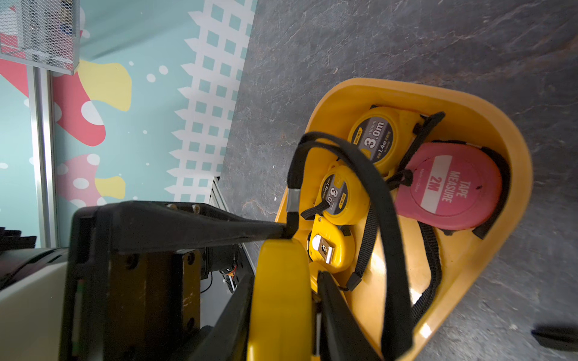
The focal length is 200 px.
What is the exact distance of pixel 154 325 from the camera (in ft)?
0.366

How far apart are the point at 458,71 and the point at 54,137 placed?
30.17 inches

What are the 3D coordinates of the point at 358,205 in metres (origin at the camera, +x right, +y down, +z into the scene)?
(0.072, 0.028, 0.198)

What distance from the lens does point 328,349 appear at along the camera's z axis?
71 mm

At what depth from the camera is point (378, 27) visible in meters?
0.230

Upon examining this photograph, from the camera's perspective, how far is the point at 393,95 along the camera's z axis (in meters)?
0.152

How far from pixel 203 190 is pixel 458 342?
724mm

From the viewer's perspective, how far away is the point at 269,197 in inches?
15.82

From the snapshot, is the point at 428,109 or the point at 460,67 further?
the point at 460,67

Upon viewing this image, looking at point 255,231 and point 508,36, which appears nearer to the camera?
point 255,231

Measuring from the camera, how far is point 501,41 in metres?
0.146

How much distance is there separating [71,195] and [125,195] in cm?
11.6

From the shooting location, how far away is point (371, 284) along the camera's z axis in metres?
0.209

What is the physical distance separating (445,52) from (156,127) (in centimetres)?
65.2

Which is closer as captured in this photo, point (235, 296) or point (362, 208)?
point (235, 296)

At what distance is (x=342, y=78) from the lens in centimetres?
27.0

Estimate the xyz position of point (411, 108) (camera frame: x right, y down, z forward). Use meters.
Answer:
(0.100, -0.048, 0.159)

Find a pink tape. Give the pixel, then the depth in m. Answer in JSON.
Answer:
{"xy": [450, 187], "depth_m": 0.142}
